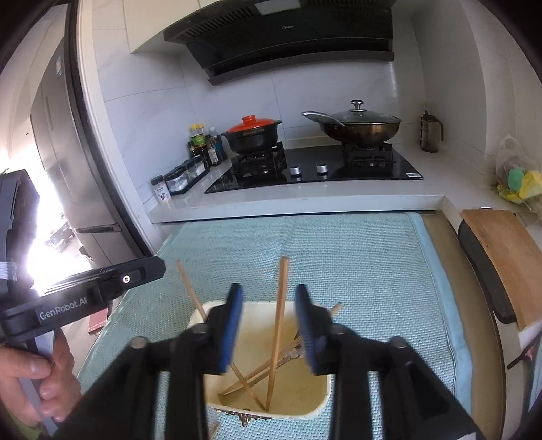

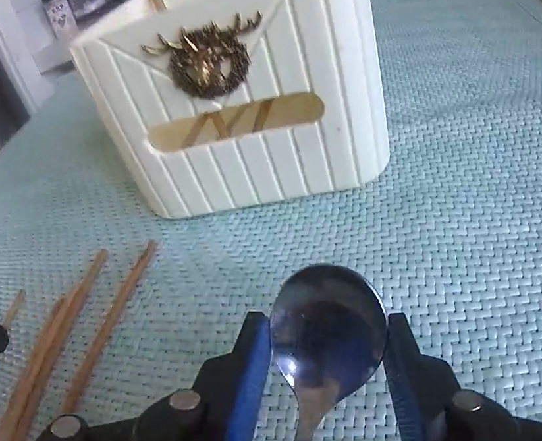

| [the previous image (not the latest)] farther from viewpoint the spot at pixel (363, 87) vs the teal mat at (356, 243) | spot at pixel (363, 87) |
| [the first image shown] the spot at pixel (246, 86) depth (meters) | 0.861 |
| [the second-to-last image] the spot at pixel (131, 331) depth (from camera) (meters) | 0.365 |
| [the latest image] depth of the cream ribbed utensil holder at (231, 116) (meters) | 0.202 |
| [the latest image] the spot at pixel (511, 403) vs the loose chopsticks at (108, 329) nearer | spot at pixel (511, 403) |
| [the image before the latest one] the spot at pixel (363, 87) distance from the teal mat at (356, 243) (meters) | 0.814 |
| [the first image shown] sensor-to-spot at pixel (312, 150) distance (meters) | 0.886 |
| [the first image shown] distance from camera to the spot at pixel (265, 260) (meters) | 0.476 |
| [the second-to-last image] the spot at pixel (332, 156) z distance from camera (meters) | 0.762 |
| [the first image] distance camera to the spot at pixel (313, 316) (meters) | 0.090 |
